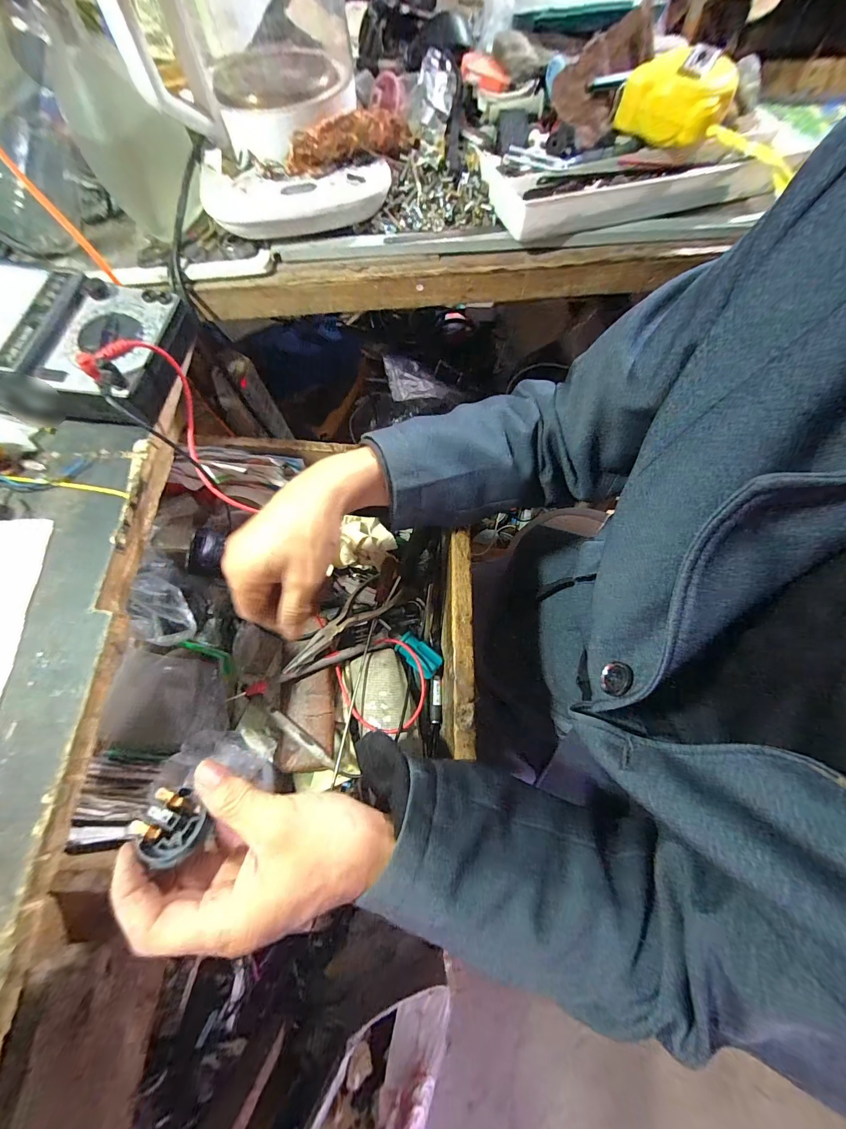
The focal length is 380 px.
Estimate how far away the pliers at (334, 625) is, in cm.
41.3
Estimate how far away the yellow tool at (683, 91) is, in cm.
32.0
